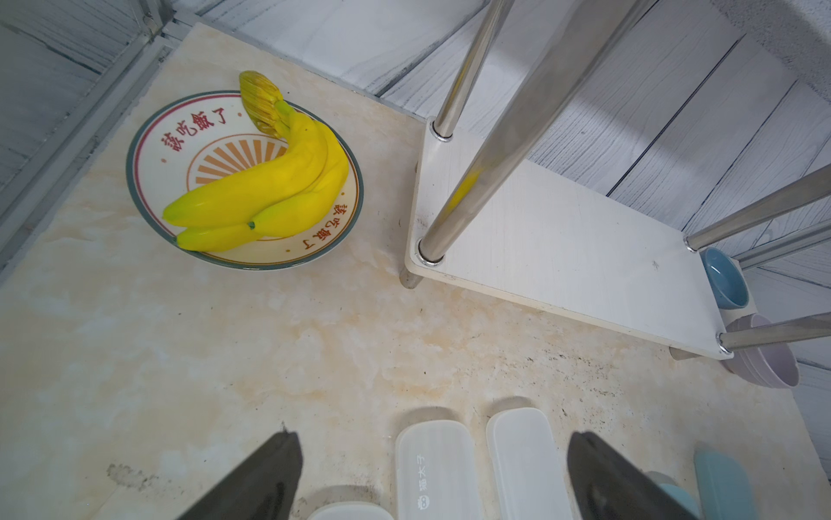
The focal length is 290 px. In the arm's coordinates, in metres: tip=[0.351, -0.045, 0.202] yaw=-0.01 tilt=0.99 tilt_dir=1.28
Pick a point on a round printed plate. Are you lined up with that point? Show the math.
Round printed plate: pixel (200, 141)
Where the gripper would land if lowered vertically: (340, 435)
Error right in the picture ≈ -0.168 m
Error up in the picture ≈ 0.241 m
Picture right, in the arm's axes = (cos(yaw), sin(yaw)) = (cos(-0.01), sin(-0.01)) = (1.000, -0.010)
Picture up, in the arm's axes = (-sin(yaw), cos(yaw)) = (0.010, 1.000)
Move = error right × picture right + error up × picture up = -0.168 × (1.000, -0.010) + 0.241 × (0.010, 1.000) = (-0.166, 0.243) m
New position = tip + move = (0.351, -0.045) + (-0.166, 0.243) = (0.185, 0.198) m
Length of the move = √((-0.166)² + 0.243²) = 0.294 m
Lined up (within 0.02 m)? 0.294 ≥ 0.02, so no
